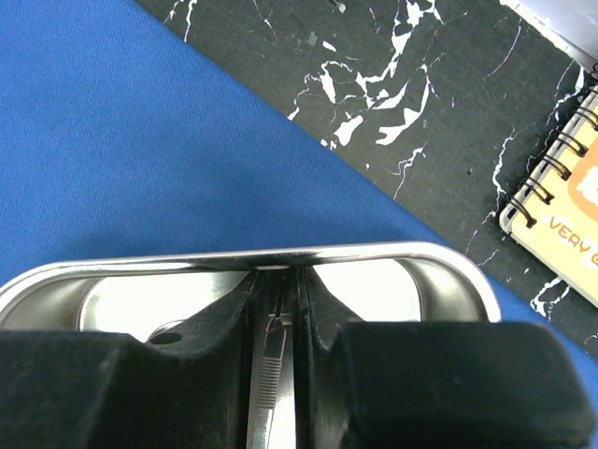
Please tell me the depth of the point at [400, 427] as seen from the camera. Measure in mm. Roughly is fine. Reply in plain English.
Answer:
Looks like 28 millimeters.
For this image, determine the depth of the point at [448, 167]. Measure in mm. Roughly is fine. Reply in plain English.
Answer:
163 millimeters from the camera.
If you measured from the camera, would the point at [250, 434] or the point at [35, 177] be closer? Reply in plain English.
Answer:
The point at [250, 434] is closer.
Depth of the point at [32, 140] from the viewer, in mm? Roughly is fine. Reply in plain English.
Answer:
It's about 139 millimeters away.
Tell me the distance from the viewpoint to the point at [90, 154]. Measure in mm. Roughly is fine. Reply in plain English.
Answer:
142 millimeters or so.
